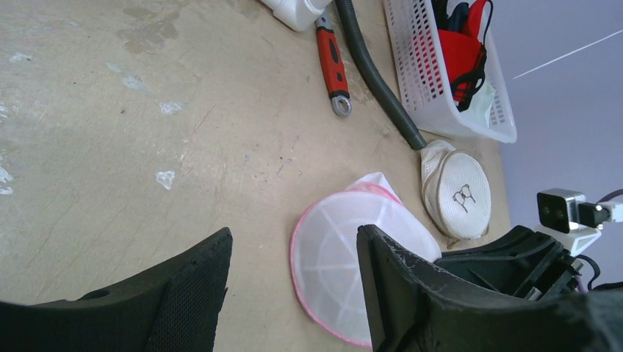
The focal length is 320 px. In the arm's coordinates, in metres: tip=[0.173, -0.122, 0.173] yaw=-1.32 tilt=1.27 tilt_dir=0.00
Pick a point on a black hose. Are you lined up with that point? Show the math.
Black hose: at (381, 92)
Going straight down, the gripper lands at: (185, 259)
Offset right in the picture: about 0.258 m
Offset up in the picture: about 0.274 m
Picture right, in the arm's axes = (cos(yaw), sin(yaw)) = (cos(-1.32), sin(-1.32)) = (0.248, -0.969)
Picture up, in the arm's axes = (-sin(yaw), cos(yaw)) = (0.969, 0.248)
Move = offset right * picture right + offset up * picture up = 0.258 * (0.248, -0.969) + 0.274 * (0.969, 0.248) = (0.329, -0.182) m
New position = tip + move = (0.173, -0.122) + (0.329, -0.182) = (0.502, -0.304) m
Length of the move = sqrt(0.329^2 + (-0.182)^2) = 0.376 m
Lined up (within 0.02 m)? 0.376 >= 0.02, so no
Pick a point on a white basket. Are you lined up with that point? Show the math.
White basket: at (429, 105)
Going straight down, the gripper lands at: (185, 259)
Offset right in the picture: about 0.315 m
Offset up in the picture: about 0.249 m
Picture right, in the arm's axes = (cos(yaw), sin(yaw)) = (cos(-1.32), sin(-1.32)) = (0.248, -0.969)
Picture up, in the arm's axes = (-sin(yaw), cos(yaw)) = (0.969, 0.248)
Move = offset right * picture right + offset up * picture up = 0.315 * (0.248, -0.969) + 0.249 * (0.969, 0.248) = (0.319, -0.243) m
New position = tip + move = (0.173, -0.122) + (0.319, -0.243) = (0.492, -0.365) m
Length of the move = sqrt(0.319^2 + (-0.243)^2) = 0.401 m
Lined up (within 0.02 m)? 0.401 >= 0.02, so no
